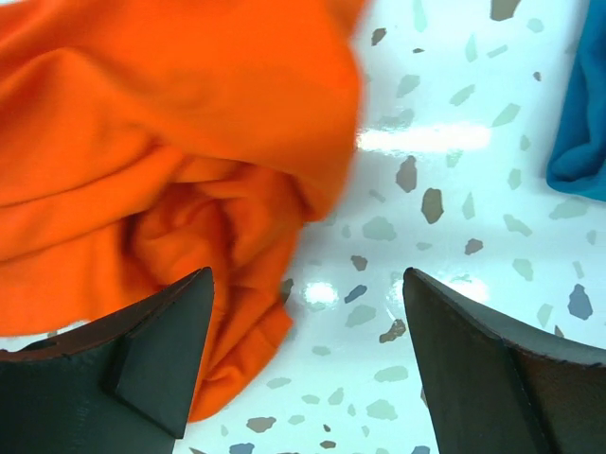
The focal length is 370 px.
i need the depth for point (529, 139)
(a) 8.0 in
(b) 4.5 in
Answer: (a)
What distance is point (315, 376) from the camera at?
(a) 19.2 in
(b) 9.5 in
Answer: (b)
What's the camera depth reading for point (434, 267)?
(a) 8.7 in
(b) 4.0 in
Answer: (a)
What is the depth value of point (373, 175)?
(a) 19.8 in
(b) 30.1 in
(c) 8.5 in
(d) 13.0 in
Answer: (c)
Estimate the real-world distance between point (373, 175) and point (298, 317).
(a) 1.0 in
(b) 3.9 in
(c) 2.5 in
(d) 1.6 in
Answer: (b)
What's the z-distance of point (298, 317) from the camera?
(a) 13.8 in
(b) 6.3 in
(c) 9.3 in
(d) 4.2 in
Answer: (c)
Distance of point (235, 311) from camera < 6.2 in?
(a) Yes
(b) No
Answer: (b)
